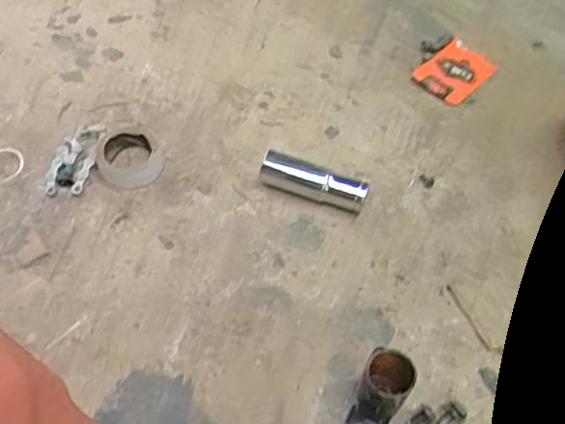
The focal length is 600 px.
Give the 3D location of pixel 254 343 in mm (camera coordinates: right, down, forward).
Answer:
(-18, 82, 372)

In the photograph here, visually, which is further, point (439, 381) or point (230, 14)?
point (230, 14)

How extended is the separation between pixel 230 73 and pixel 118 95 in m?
0.097

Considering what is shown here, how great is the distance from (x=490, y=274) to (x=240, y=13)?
1.092ft

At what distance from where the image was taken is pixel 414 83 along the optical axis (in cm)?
52.5

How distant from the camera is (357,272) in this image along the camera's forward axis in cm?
40.7

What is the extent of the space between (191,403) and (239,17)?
365mm

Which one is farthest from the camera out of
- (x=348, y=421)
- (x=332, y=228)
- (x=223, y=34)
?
(x=223, y=34)

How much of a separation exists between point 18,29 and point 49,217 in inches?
8.48

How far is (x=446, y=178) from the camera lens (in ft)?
1.523

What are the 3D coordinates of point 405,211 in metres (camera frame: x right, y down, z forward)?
(0.091, 0.000, 0.441)

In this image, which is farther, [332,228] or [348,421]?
[332,228]

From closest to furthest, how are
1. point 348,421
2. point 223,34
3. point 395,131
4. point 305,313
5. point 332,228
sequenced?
point 348,421, point 305,313, point 332,228, point 395,131, point 223,34

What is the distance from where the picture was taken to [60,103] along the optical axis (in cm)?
48.5

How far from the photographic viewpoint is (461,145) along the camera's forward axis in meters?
0.482

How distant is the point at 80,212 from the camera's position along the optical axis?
0.423 m

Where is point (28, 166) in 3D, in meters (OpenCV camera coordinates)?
(-0.188, -0.034, 0.441)

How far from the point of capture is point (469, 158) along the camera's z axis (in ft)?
1.553

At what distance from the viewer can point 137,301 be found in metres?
0.384

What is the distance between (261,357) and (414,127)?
23.7 centimetres

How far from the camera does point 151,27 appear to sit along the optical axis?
1.792 feet

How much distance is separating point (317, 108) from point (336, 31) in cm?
10.5

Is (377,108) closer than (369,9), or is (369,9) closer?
(377,108)
